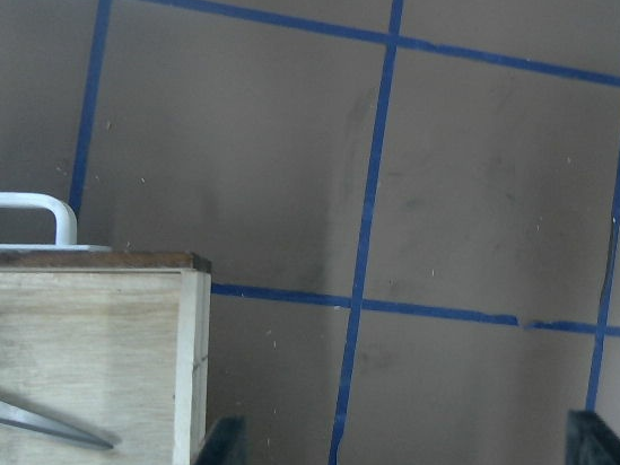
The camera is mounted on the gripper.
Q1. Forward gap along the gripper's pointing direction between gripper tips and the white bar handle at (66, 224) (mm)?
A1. 158 mm.

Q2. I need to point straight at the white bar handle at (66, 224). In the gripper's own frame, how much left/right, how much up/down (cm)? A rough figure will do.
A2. 19 cm to the left, 5 cm up.

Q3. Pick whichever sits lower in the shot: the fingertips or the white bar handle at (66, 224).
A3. The fingertips.

